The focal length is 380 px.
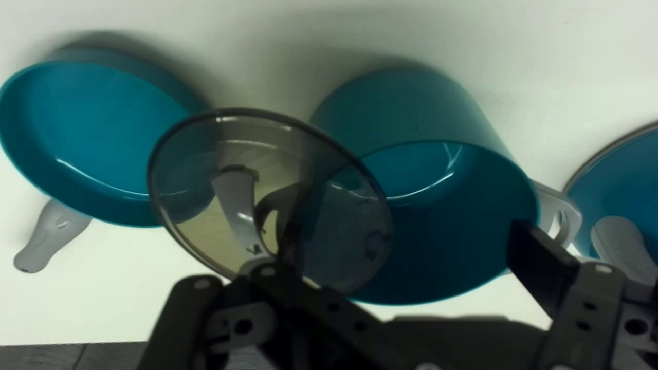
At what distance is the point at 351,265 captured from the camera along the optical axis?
6.62 inches

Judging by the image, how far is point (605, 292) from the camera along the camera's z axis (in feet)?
0.324

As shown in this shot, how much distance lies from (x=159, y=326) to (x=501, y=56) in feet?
0.651

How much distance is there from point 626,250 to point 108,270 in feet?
1.225

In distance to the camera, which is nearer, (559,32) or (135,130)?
(559,32)

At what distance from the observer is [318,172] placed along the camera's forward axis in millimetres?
145

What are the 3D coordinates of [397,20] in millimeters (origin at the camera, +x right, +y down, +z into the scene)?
(33, -81, 185)

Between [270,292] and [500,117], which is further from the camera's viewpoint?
[500,117]

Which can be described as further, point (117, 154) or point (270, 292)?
point (117, 154)

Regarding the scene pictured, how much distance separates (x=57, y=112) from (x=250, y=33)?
0.398ft

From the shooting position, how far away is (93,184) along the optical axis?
0.245m

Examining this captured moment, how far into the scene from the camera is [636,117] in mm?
227

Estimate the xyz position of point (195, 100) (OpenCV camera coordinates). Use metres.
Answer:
(-0.073, -0.046, 0.204)

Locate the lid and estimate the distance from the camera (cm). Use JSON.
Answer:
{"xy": [246, 154], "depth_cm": 14.4}

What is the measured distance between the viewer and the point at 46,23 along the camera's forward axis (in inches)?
7.19

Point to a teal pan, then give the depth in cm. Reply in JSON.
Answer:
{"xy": [98, 139], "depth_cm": 22.5}

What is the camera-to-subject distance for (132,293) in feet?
1.136

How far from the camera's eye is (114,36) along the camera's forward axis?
0.188 metres

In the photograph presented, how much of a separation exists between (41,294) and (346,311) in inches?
14.76

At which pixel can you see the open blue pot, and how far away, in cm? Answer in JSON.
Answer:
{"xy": [416, 113], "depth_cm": 16.1}
